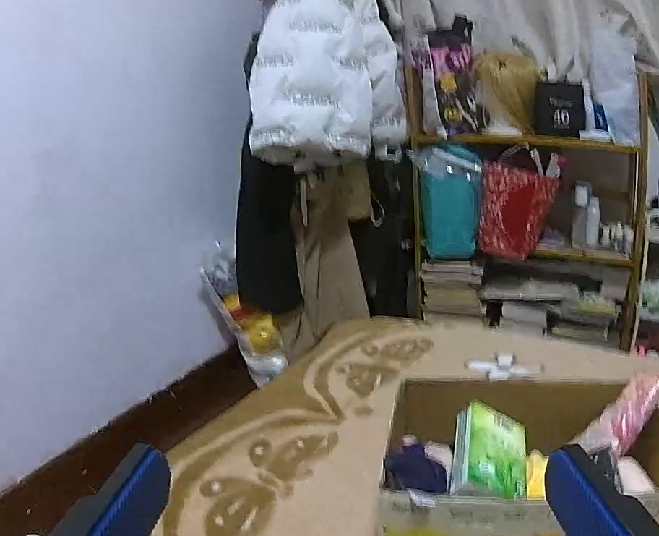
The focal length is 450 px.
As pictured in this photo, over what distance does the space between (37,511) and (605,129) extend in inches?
73.59

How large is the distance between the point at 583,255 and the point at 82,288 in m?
1.381

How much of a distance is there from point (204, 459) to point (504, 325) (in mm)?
1078

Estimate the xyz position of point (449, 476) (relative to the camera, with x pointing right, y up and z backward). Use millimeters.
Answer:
(84, -145, -281)

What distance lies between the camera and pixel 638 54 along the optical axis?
0.991m

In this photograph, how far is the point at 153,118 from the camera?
1.195 metres

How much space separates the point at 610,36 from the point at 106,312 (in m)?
1.601

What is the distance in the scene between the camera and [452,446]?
40.7cm

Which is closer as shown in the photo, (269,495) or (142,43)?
(269,495)

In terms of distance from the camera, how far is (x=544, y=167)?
108.5cm

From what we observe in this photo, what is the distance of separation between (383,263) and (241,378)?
0.643m

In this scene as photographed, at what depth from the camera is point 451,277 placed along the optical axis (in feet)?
4.288

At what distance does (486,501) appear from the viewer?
0.248 meters

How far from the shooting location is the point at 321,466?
0.442 m

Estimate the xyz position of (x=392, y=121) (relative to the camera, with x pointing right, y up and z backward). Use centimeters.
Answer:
(16.5, 40.3, -117.1)

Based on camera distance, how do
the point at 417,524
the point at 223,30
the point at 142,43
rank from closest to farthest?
the point at 417,524
the point at 142,43
the point at 223,30

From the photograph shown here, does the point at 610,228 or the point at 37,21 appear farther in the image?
the point at 610,228

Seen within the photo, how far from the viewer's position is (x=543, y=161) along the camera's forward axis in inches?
42.95

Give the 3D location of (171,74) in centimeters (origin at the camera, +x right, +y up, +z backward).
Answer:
(-48.6, 60.1, -122.4)

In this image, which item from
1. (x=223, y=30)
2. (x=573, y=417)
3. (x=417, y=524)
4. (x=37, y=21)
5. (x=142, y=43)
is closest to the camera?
(x=417, y=524)

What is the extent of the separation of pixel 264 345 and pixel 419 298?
1.664 feet

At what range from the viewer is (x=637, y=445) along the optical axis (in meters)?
0.323

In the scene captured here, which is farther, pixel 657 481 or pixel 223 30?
pixel 223 30
